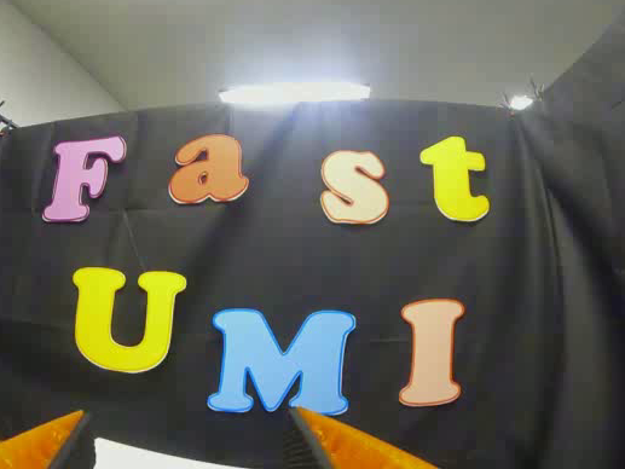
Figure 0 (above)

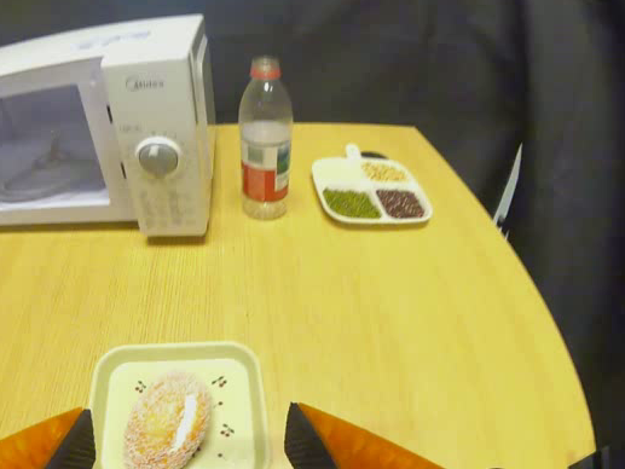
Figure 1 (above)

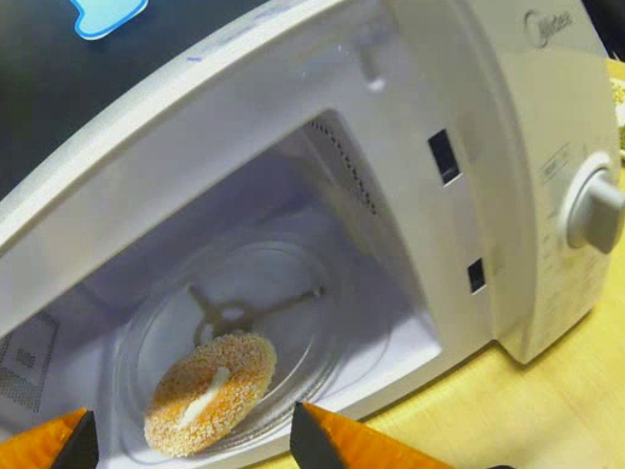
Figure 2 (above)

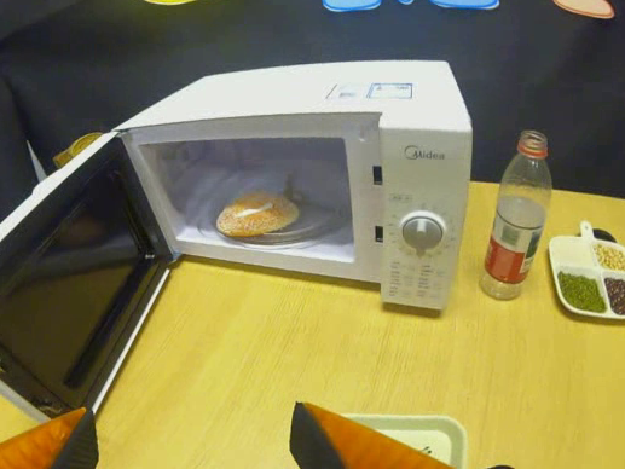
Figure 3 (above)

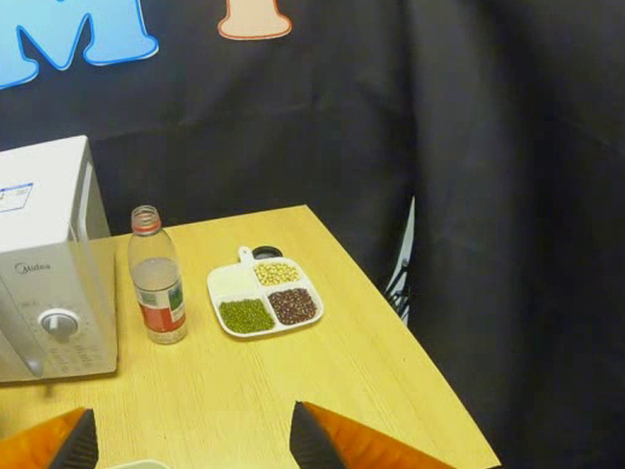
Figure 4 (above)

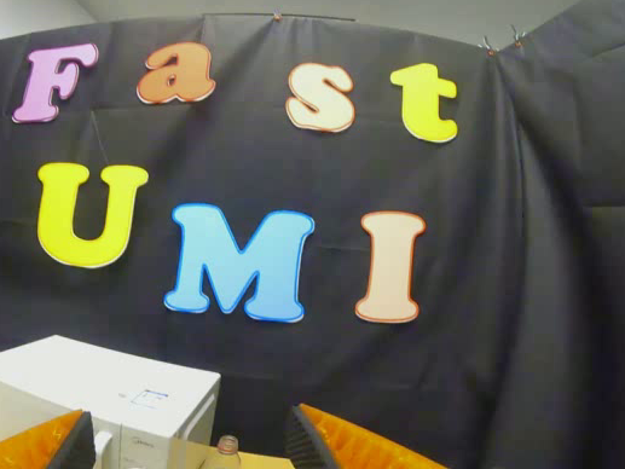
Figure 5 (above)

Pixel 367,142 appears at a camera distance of 38.2 inches.
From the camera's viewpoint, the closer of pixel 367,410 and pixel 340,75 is pixel 367,410.
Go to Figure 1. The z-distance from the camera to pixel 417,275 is 17.2 inches.
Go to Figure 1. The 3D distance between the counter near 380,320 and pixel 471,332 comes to 4.2 inches.
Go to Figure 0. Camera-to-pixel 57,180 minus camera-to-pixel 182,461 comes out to 15.5 inches.
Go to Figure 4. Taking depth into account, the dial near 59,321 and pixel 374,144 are 30.0 inches apart.
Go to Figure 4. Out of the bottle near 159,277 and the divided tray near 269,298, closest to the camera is the bottle.
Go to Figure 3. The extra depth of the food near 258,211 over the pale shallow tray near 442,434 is 7.8 inches.
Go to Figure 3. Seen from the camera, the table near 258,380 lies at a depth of 15.2 inches.
